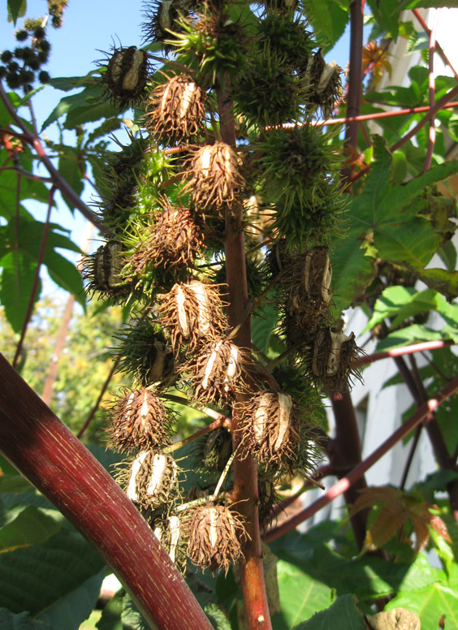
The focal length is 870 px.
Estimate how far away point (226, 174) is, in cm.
27.4
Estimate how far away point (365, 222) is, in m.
0.400
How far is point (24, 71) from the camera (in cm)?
46.3
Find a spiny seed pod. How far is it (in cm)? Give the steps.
Position in the image: (216, 179)
Edge pixels: (211, 144), (222, 217)
Size in pixels = sqrt((222 - 211)**2 + (217 - 144)**2) = 74 px
Real size ~ 2.3 cm
Distance = focal length * real size / size in pixels = 870 * 2.3 / 74 = 27.0 cm
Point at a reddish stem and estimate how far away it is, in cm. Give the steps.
Position in the image: (36, 280)
Edge pixels: (15, 368), (54, 187)
Size in pixels = sqrt((54 - 15)**2 + (368 - 187)**2) = 185 px
Real size ~ 10.2 cm
Distance = focal length * real size / size in pixels = 870 * 10.2 / 185 = 48.0 cm
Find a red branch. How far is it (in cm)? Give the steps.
Position in the image: (403, 351)
Edge pixels: (355, 362), (452, 341)
Size in pixels = sqrt((452 - 355)**2 + (362 - 341)**2) = 99 px
Real size ~ 4.7 cm
Distance = focal length * real size / size in pixels = 870 * 4.7 / 99 = 41.3 cm
